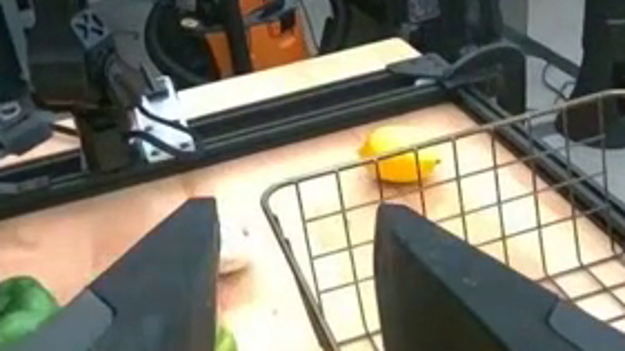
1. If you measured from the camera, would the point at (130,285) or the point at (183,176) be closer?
point at (130,285)
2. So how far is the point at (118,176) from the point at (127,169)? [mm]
11
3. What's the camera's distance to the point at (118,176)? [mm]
711
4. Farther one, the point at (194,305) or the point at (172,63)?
point at (172,63)
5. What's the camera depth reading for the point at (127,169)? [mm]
713
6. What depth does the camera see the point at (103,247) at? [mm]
638
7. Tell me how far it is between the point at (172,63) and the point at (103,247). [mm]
1688
